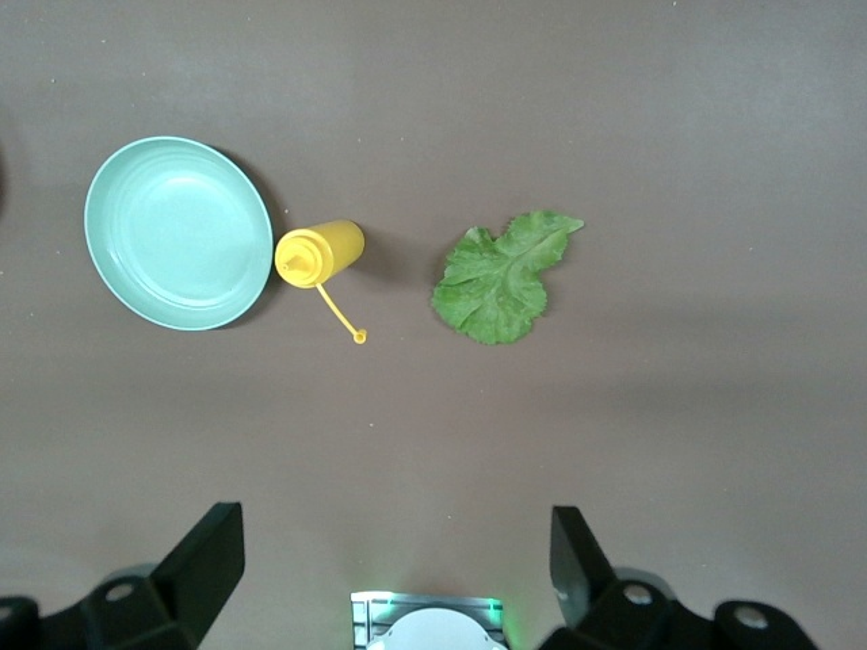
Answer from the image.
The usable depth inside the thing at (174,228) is 0.8in.
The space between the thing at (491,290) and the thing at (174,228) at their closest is 6.6in.
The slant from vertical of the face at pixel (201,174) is 78°.
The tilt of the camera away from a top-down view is 16°.
